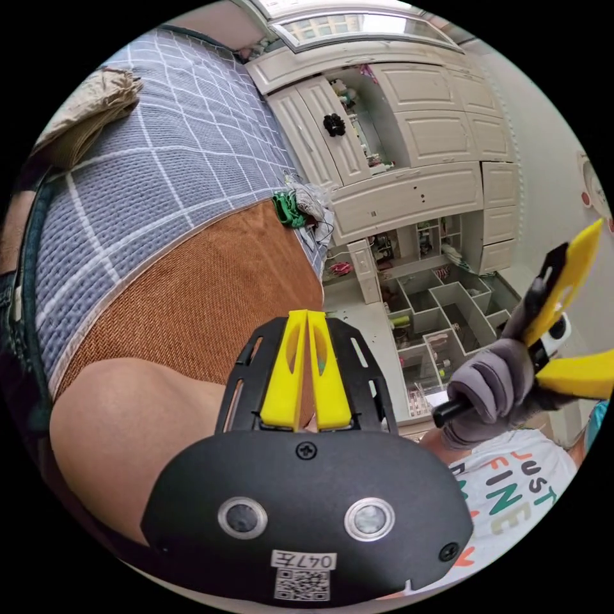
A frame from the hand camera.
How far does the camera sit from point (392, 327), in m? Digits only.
2.39

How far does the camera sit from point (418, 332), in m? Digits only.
2.51

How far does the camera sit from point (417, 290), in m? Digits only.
3.09

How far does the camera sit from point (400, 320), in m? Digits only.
2.42

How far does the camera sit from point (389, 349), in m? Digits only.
2.07

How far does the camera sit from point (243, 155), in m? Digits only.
0.67

